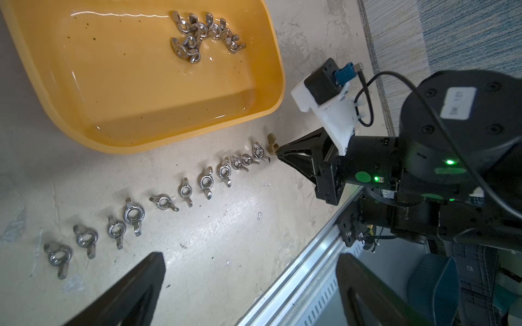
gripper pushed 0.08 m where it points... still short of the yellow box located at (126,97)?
yes
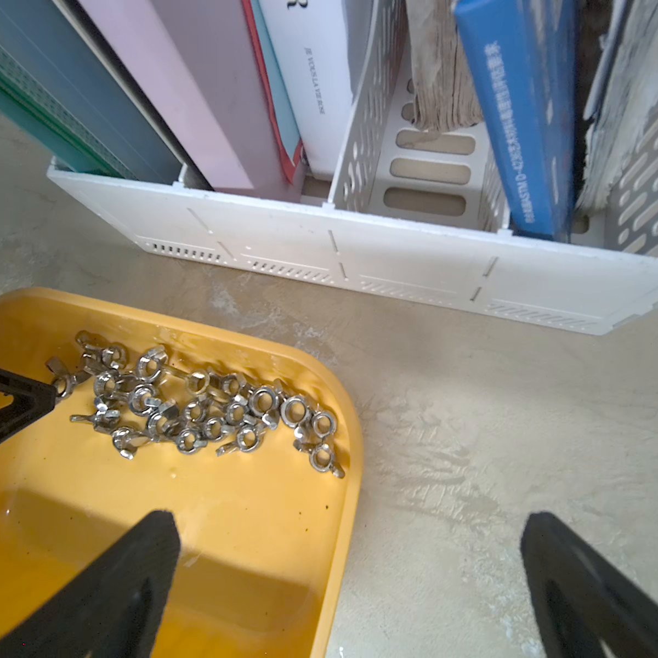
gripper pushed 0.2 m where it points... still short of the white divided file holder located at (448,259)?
no
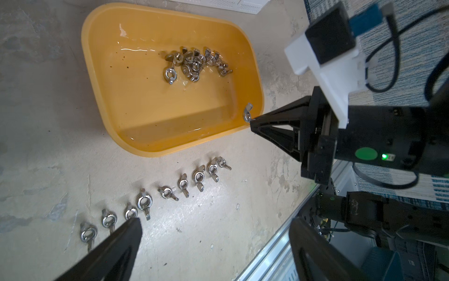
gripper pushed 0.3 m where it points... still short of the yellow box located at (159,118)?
no
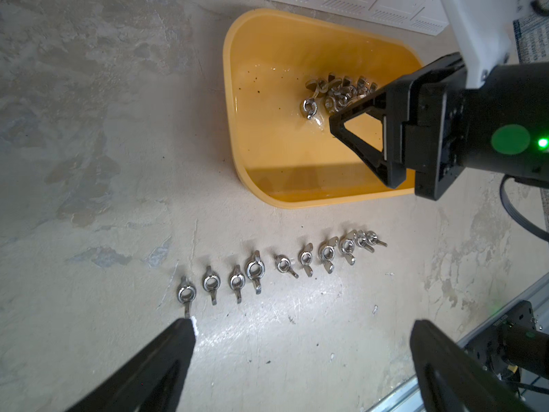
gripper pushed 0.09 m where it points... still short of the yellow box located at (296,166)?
yes
